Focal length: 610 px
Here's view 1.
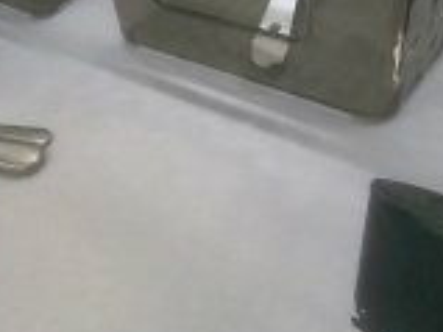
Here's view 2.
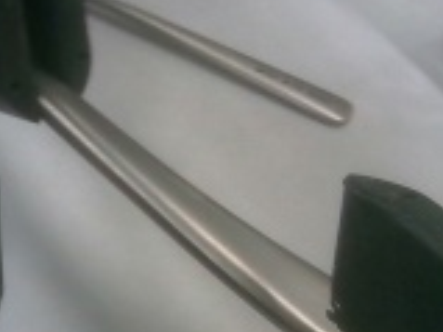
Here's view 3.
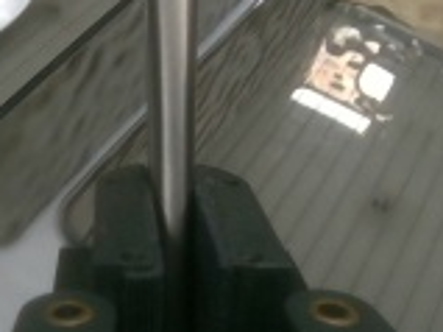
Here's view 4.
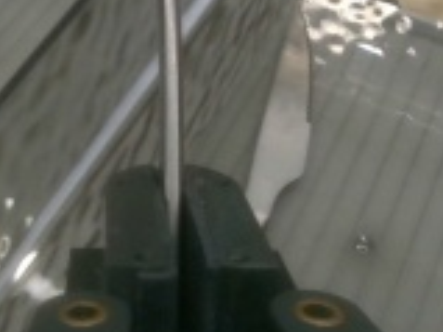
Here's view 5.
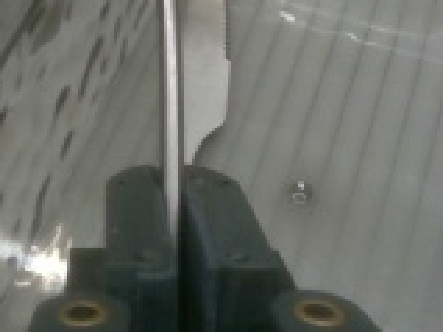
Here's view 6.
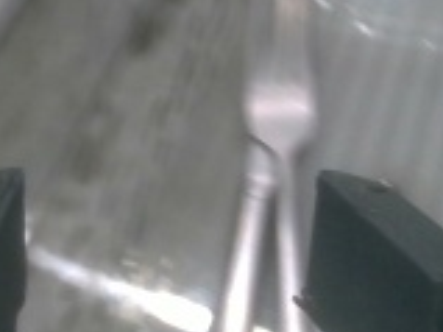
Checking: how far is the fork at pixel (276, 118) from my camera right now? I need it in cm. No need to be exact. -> The fork at pixel (276, 118) sits about 24 cm away.
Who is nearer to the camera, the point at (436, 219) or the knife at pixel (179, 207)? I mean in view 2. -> Pretty sure it's the point at (436, 219).
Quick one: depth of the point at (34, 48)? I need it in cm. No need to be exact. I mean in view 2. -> Roughly 15 cm.
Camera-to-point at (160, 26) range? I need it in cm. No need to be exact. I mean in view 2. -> About 24 cm from the camera.
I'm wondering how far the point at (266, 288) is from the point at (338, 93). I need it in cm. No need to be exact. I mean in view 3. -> That's roughly 25 cm.
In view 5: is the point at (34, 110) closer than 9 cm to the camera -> nope
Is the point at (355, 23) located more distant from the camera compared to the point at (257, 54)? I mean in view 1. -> nope
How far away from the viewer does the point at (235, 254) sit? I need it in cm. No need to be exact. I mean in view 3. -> 8 cm.
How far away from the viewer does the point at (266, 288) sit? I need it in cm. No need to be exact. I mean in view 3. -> The point at (266, 288) sits about 7 cm away.
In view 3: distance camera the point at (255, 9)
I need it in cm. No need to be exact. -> It's roughly 22 cm from the lens.
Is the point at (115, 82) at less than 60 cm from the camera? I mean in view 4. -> yep
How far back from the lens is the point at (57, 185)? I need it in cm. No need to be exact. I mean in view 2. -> It's roughly 19 cm from the lens.
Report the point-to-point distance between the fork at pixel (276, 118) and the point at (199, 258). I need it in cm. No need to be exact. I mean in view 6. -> About 6 cm, straight-line.
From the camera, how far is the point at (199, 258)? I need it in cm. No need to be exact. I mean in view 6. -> Close to 21 cm.
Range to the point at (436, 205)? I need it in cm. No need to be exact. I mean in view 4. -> Close to 26 cm.
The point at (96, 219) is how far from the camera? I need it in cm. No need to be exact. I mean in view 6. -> It's 22 cm away.
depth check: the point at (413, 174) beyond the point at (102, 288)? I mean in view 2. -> yep
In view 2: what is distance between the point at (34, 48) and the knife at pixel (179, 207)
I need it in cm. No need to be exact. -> Just about 5 cm.
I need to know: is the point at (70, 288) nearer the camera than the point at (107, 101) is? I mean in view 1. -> yep
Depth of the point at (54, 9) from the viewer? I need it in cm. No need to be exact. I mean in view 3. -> Looks like 31 cm.
